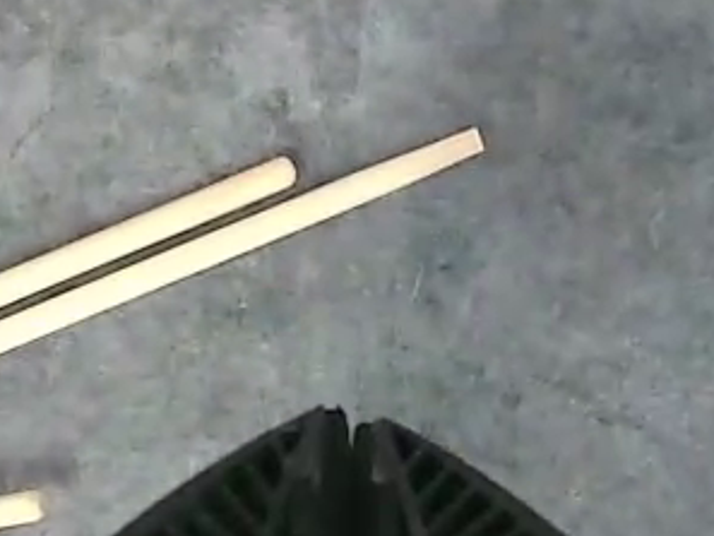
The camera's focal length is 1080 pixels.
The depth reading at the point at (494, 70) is 7.8 in.
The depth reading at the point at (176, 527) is 4.4 in.
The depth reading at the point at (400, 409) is 7.9 in.
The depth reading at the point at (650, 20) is 7.6 in.
